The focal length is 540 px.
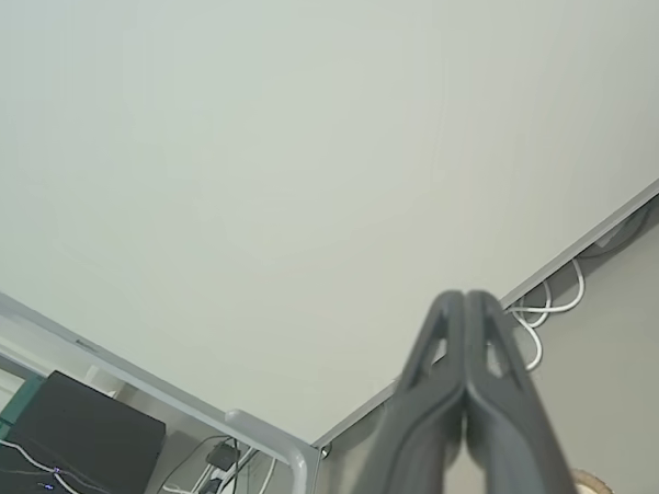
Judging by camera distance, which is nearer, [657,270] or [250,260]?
[657,270]

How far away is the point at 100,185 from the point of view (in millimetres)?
784

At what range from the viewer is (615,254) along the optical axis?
758 millimetres

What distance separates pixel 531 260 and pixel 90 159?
1.973ft

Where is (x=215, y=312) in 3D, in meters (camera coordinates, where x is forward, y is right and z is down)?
(0.881, -0.169, 0.102)

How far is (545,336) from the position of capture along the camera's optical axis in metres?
0.78

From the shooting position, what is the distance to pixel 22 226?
83.5 centimetres

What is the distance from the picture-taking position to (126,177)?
0.77 meters

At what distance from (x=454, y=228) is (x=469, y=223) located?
23 millimetres

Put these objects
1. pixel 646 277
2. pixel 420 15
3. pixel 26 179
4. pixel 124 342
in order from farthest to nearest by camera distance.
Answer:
1. pixel 124 342
2. pixel 26 179
3. pixel 646 277
4. pixel 420 15

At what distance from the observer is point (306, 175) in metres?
0.74

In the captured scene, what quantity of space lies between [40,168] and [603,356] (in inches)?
30.47

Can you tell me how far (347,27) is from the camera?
0.63 metres

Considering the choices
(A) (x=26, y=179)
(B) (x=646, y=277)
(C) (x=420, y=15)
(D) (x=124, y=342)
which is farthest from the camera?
(D) (x=124, y=342)

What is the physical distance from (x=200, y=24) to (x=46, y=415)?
1.78m

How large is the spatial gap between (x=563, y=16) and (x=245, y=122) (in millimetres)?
400

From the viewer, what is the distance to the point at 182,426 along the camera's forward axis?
6.949 feet

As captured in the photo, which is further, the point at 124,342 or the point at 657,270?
the point at 124,342

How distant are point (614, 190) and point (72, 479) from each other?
1.87 m

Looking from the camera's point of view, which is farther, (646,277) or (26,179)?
(26,179)

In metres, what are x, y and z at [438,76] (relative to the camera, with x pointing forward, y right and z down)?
(0.644, 0.128, -0.206)

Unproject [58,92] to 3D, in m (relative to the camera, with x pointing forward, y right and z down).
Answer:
(0.724, -0.309, -0.179)

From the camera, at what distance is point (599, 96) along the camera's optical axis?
624 millimetres
